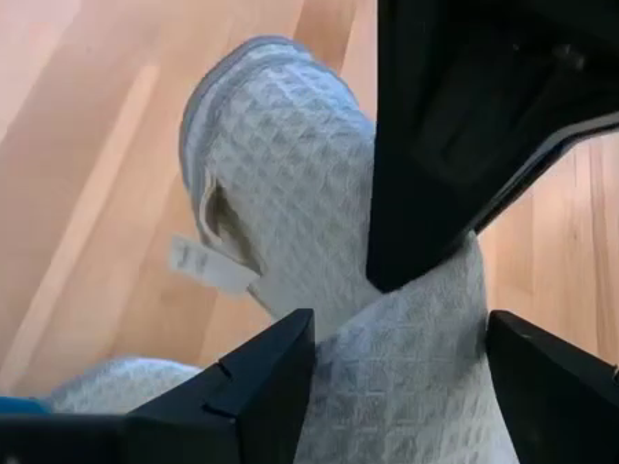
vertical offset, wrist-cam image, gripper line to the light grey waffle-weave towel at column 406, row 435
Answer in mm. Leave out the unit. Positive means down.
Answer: +15
